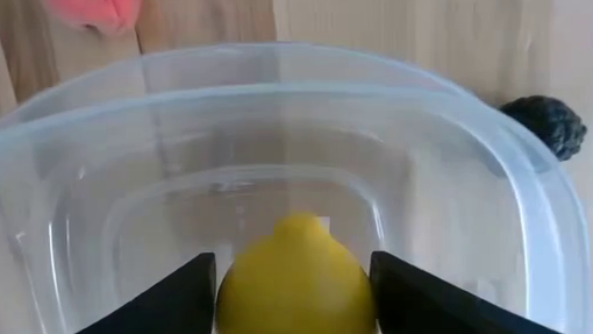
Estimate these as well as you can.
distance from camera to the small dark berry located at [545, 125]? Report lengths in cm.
About 11.4 cm.
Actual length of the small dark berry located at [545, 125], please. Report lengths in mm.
About 23 mm.
